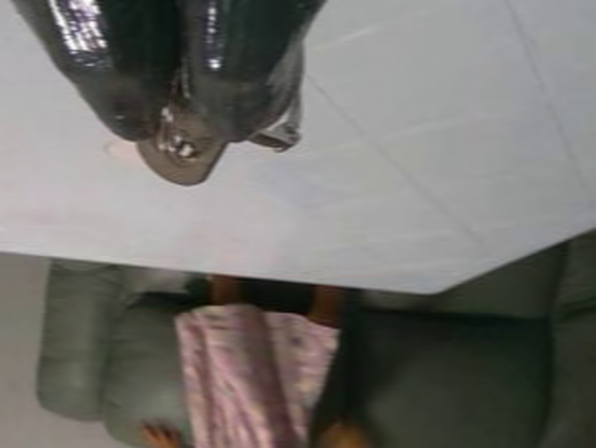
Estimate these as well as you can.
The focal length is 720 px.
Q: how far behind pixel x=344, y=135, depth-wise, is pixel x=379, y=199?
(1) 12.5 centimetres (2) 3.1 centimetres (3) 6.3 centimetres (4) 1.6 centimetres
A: 1
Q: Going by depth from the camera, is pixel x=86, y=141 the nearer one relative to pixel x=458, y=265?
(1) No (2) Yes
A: 2
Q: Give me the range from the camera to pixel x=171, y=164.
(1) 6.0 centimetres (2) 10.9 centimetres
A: 2
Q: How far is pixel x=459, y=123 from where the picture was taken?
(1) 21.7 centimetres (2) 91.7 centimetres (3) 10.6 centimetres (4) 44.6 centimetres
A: 4
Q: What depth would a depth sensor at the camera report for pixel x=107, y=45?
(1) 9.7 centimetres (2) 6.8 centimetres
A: 2
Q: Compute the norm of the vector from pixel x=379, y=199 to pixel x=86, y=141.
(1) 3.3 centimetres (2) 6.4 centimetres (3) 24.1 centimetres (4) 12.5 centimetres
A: 3
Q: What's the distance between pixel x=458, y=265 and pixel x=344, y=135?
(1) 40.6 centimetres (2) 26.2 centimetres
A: 1
